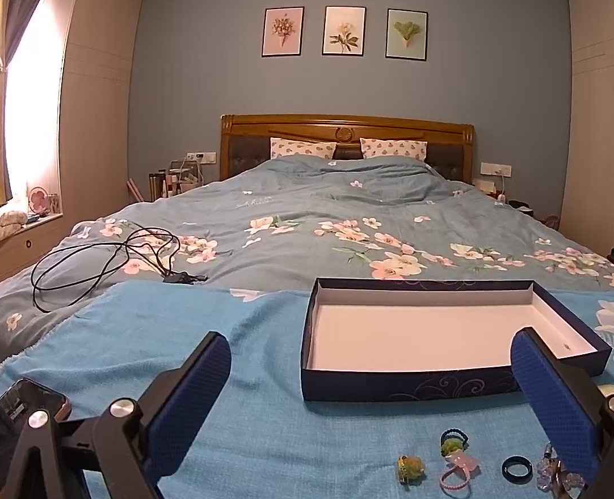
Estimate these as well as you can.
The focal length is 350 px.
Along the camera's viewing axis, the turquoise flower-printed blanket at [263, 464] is 200 mm out.
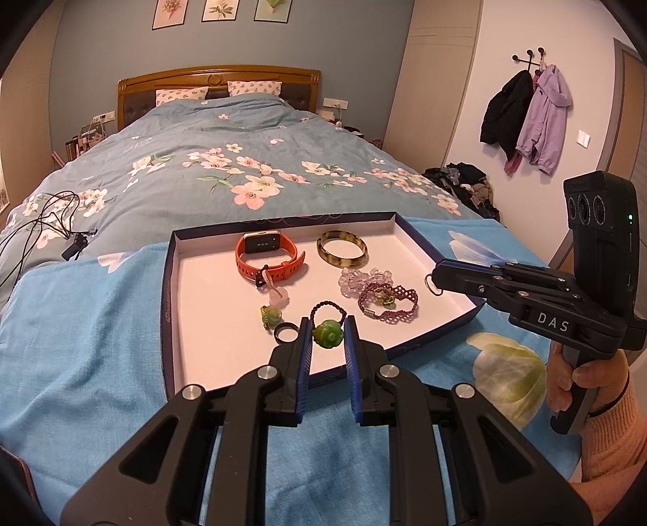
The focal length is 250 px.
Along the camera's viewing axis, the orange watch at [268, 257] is 270 mm out.
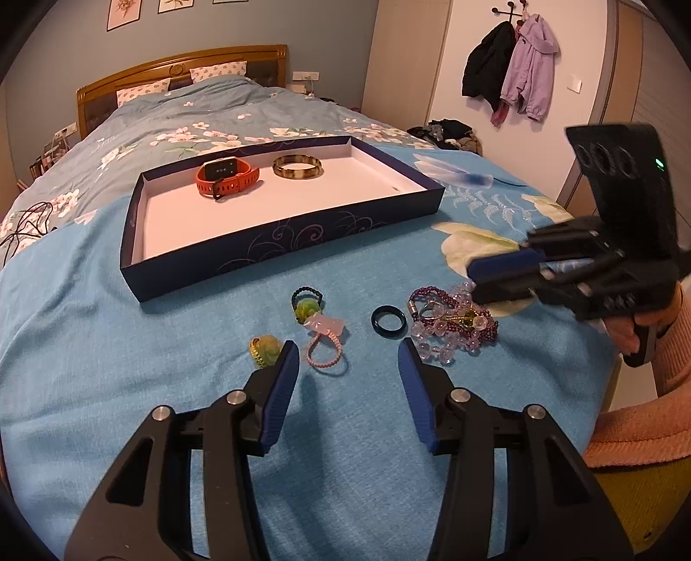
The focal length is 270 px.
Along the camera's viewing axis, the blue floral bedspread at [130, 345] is 119 mm out.
